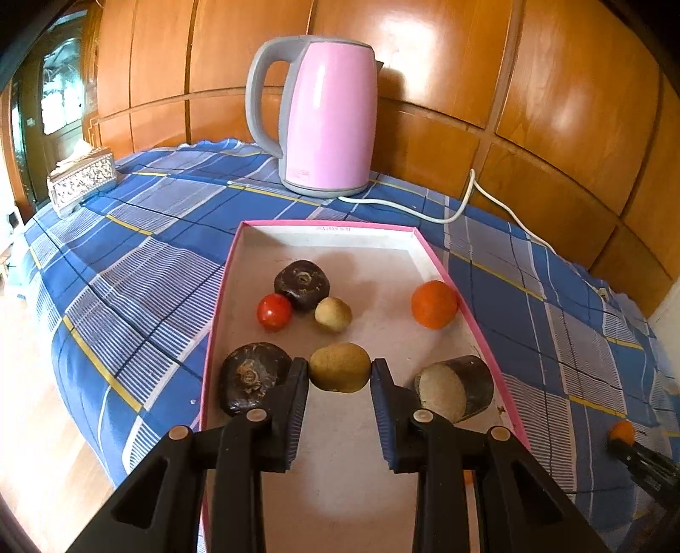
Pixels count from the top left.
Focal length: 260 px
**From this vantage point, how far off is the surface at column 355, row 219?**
32.6 cm

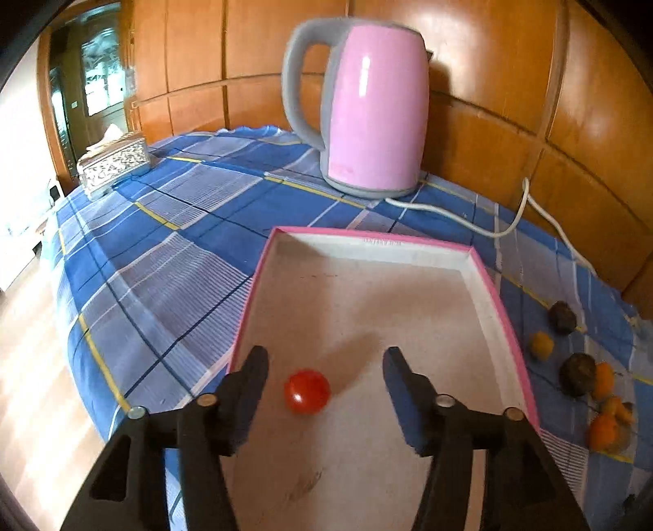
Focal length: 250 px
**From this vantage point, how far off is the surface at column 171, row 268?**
21.5 cm

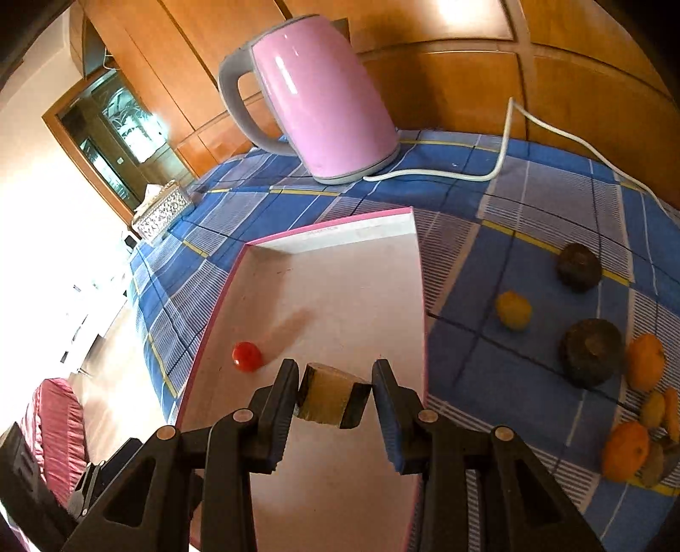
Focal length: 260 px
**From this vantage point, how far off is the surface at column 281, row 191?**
40.3 cm

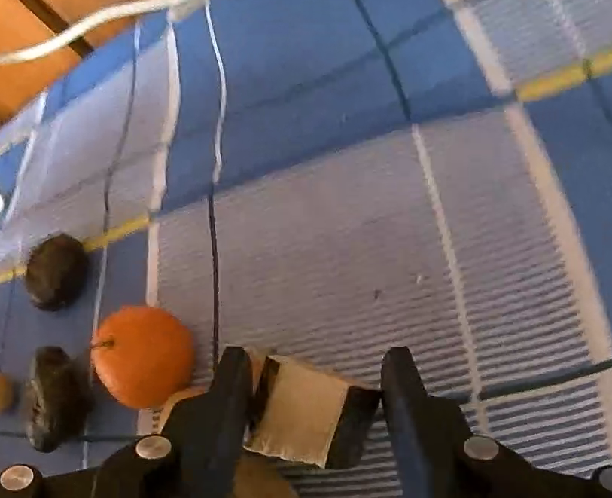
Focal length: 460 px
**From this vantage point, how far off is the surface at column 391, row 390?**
10.1 cm

